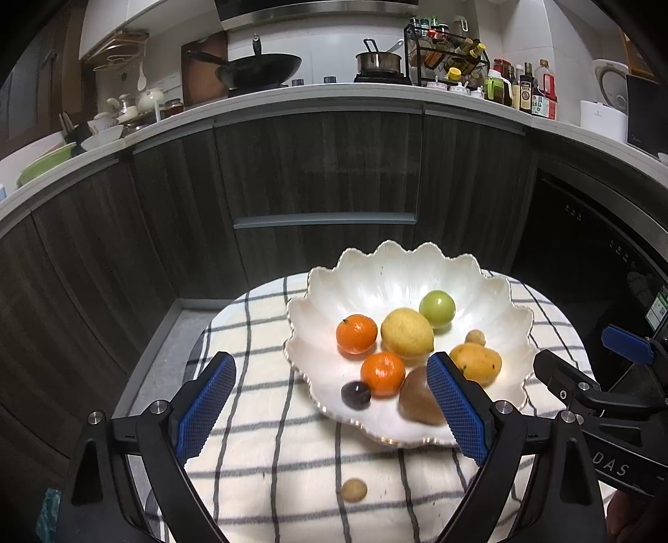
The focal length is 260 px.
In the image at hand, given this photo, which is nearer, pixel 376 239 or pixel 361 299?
pixel 361 299

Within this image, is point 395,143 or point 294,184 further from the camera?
point 294,184

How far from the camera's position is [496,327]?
0.921 ft

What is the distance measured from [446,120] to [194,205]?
83.3 centimetres

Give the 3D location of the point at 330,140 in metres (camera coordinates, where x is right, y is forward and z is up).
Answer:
(-0.001, 0.633, 0.395)

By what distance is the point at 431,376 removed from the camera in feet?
0.35

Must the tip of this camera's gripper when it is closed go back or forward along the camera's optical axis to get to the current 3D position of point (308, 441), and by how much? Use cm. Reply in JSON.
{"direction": "forward", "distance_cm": 9.0}

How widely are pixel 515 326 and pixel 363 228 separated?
59.3 centimetres

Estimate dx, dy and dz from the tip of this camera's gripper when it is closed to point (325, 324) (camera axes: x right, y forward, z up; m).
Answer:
(-0.007, 0.183, -0.015)

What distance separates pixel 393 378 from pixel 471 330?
0.13 meters

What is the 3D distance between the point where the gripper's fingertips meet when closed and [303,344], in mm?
142

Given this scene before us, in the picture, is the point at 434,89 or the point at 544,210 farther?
the point at 544,210

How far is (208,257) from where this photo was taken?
35.06 inches

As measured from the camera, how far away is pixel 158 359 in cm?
85.9

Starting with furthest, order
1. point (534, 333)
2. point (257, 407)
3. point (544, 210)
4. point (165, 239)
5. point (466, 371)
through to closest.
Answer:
point (165, 239)
point (544, 210)
point (534, 333)
point (257, 407)
point (466, 371)

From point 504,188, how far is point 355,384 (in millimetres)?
803

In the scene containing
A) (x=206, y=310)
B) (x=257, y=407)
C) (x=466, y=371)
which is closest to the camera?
(x=466, y=371)

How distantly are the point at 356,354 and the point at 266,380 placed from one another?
0.11m

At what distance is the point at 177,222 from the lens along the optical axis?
79.6 centimetres

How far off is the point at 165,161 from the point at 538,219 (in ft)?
4.03

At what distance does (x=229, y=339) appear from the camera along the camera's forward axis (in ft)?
1.08

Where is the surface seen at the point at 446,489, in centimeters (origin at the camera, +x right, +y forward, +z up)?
(10.8, 16.4, -19.2)

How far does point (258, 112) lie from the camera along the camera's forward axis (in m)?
0.58

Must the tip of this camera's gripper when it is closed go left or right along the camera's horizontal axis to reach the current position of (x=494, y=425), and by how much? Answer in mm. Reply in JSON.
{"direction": "right", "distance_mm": 53}

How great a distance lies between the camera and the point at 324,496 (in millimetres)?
173

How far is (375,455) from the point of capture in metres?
0.20

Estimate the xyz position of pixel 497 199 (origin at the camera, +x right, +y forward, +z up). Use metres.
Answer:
(0.548, 0.686, 0.275)
